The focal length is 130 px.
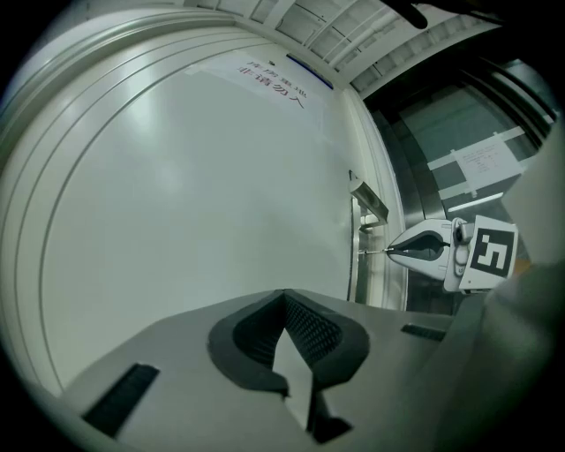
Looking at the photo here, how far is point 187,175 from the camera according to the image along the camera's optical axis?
117mm

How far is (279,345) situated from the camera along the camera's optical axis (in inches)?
5.16

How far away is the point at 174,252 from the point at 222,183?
85mm

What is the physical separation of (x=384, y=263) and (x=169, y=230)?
0.364 m

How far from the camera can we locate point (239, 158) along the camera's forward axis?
0.497ft

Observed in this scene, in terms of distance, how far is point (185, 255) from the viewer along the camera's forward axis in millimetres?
106

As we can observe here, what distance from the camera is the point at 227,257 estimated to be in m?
0.125

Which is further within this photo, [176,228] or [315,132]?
[315,132]

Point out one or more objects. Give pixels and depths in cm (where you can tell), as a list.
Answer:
- key [370,252]: 25.0 cm
- paper notice [274,89]

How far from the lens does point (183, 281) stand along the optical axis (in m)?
0.100

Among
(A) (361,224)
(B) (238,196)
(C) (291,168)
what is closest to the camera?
(B) (238,196)

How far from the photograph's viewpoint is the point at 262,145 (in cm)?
17.4

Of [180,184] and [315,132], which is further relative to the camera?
[315,132]

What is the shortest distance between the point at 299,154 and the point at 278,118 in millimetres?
81

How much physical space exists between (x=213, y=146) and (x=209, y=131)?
0.026 meters

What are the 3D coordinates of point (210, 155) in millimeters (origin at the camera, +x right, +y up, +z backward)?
(-83, 81, -132)

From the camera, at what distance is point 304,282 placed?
167 millimetres

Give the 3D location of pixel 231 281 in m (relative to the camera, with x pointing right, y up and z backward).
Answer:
(-0.051, -0.056, -0.123)
